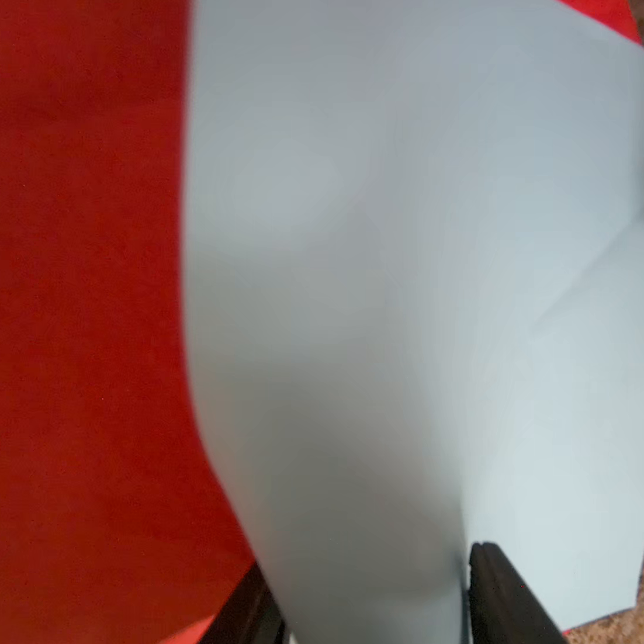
[request] How far across, left or right, is the sheet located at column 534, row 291 from the jaws?
[reply] 4.2 cm to the right, more or less.
[request] How much approach distance remains between the fingertips and the sheet?
[reply] About 4.0 cm.
[request] camera view, up or down, to get the fingers pointed at the sheet
[reply] Up, toward the sheet.
